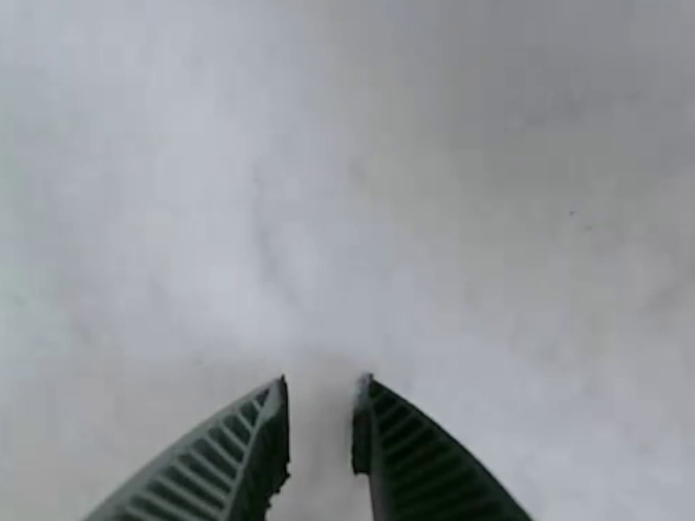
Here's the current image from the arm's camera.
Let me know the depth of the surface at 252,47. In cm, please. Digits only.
13.9

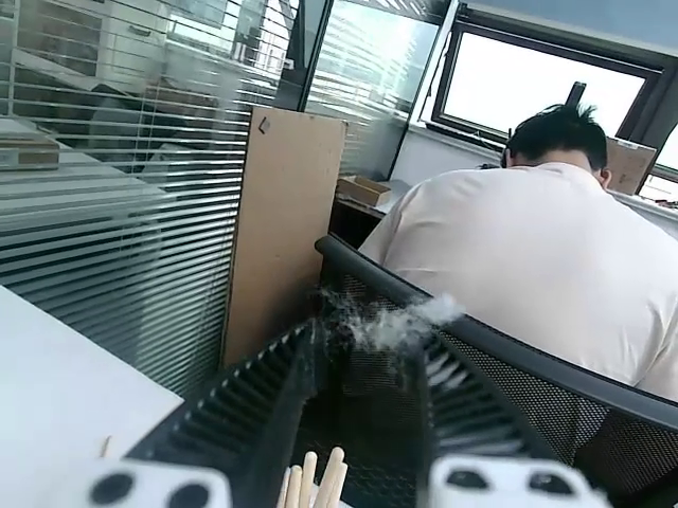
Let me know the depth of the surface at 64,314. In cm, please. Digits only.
92.2

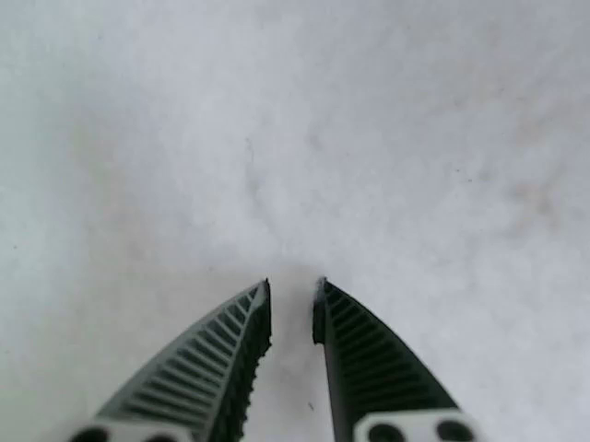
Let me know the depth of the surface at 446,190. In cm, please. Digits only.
14.0

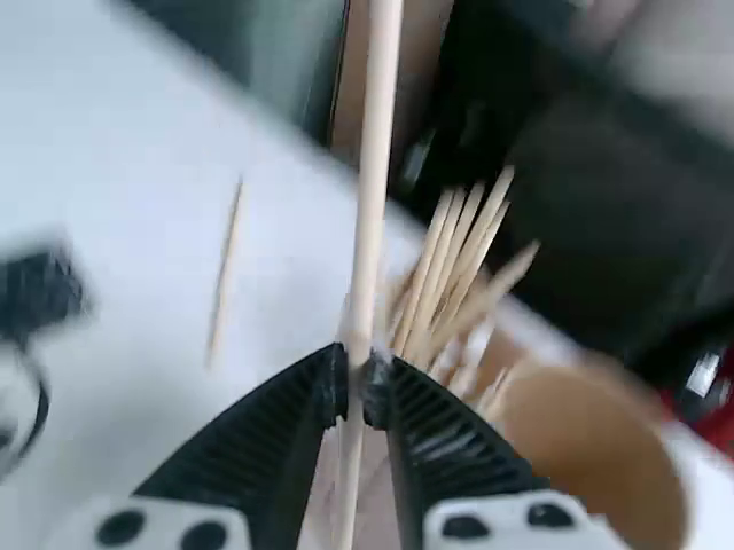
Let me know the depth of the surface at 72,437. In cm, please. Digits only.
30.7

